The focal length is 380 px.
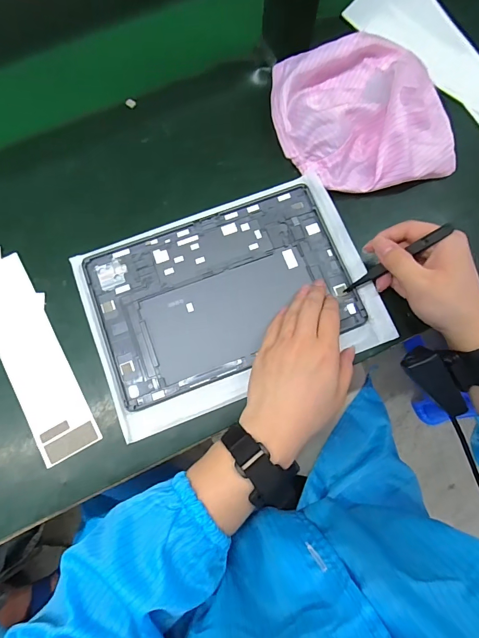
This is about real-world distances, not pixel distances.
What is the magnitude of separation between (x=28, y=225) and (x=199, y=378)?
0.839 feet

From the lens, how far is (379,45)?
43.9 cm

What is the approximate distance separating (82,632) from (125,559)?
0.159 ft

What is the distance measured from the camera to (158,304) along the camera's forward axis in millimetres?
388

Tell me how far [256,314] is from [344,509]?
0.651 ft

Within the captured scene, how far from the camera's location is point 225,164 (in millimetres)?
434

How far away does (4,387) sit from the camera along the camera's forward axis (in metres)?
0.37

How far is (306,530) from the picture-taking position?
12.06 inches

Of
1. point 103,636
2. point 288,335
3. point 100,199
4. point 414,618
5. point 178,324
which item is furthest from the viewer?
point 100,199

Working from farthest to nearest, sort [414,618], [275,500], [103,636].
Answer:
1. [275,500]
2. [103,636]
3. [414,618]

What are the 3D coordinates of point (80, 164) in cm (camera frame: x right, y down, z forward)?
(-18.5, -18.0, 43.8)

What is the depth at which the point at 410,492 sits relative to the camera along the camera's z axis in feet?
1.70

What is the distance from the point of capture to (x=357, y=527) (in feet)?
0.96

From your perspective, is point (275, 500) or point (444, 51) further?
point (444, 51)

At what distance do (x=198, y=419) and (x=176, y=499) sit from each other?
8.6 centimetres

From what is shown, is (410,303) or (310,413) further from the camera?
(410,303)

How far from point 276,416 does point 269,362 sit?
0.160 ft

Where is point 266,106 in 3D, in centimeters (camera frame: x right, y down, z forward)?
(3.2, -25.2, 44.4)

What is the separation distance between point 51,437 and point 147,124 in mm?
362

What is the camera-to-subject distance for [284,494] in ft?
1.03

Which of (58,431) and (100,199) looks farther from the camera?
(100,199)

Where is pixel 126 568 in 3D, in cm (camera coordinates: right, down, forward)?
(-7.7, 17.0, 25.6)

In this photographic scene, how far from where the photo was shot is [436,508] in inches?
40.17
